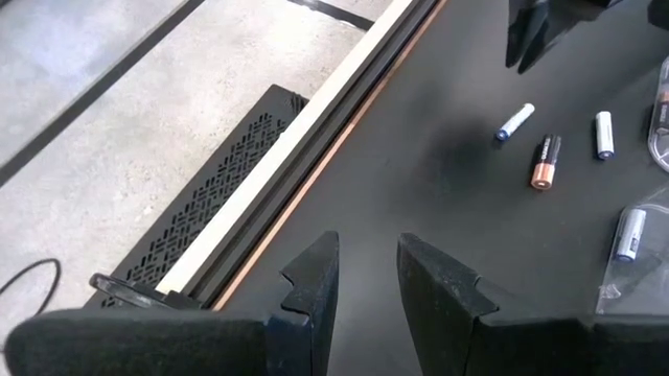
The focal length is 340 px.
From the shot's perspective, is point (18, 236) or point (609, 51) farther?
point (18, 236)

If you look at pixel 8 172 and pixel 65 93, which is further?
pixel 65 93

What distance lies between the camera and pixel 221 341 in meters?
0.035

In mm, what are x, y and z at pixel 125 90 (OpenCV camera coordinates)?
(-943, -449, 1496)

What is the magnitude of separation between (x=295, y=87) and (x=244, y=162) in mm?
922

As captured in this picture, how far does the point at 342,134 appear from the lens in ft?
0.982

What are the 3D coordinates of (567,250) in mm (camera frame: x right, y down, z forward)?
(172, 44, 251)

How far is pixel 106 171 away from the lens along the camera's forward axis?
1309 mm

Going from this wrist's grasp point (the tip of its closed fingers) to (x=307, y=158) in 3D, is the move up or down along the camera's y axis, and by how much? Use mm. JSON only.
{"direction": "up", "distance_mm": 46}

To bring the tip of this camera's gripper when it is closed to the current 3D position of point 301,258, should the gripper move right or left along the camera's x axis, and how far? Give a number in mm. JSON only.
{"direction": "left", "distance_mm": 19}

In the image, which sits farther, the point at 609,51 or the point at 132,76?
the point at 132,76

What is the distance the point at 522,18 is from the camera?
0.245 m

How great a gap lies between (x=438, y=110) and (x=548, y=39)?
9.7 centimetres

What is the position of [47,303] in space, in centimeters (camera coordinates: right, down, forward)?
(-95.0, 37.0, 109.7)

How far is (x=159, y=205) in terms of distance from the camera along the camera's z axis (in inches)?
48.46

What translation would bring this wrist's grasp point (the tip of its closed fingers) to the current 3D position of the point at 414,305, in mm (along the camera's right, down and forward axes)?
(10, 11, -22)

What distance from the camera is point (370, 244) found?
259 millimetres

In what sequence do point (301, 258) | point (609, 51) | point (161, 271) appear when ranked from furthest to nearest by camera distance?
point (161, 271) > point (609, 51) > point (301, 258)

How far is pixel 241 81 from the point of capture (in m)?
1.475

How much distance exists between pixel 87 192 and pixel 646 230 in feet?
5.130

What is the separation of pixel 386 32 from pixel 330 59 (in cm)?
125.9

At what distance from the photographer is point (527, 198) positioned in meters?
0.270

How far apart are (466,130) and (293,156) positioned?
155mm

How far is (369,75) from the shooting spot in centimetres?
31.4

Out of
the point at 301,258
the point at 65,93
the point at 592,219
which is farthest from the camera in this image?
the point at 65,93

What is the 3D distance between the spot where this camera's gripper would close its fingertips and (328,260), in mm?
30

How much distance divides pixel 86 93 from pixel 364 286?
1.776m
